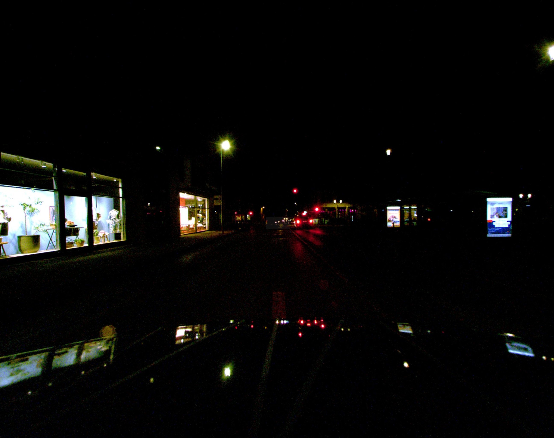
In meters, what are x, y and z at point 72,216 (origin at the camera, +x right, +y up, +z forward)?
(-9.00, 0.22, 8.52)

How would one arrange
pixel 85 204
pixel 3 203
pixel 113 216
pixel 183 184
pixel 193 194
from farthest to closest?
pixel 193 194 > pixel 183 184 > pixel 113 216 > pixel 85 204 > pixel 3 203

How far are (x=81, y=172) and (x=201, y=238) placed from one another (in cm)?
771

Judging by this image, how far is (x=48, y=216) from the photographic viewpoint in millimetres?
7632

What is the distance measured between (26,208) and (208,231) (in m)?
14.8

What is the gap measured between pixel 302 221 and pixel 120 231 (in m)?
17.6

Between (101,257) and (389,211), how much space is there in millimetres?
20019

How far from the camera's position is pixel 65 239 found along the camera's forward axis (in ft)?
25.2

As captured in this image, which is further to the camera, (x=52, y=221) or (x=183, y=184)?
(x=183, y=184)

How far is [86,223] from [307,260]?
941 centimetres

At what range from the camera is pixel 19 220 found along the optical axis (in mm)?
6810

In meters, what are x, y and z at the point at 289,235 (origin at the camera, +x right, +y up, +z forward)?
(1.06, -1.29, 17.27)

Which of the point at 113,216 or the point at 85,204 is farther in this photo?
the point at 113,216

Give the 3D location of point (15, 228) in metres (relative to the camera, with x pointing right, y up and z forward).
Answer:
(-9.07, -0.26, 6.73)

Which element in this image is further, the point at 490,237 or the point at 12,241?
the point at 490,237

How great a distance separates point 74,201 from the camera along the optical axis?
860cm

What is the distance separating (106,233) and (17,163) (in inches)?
178

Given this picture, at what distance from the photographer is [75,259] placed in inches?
295

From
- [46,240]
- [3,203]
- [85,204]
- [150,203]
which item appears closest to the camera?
[3,203]

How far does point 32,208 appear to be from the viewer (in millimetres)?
7109

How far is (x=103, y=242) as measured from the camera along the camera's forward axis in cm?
945

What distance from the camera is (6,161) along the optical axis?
6617 millimetres

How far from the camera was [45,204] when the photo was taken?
298 inches
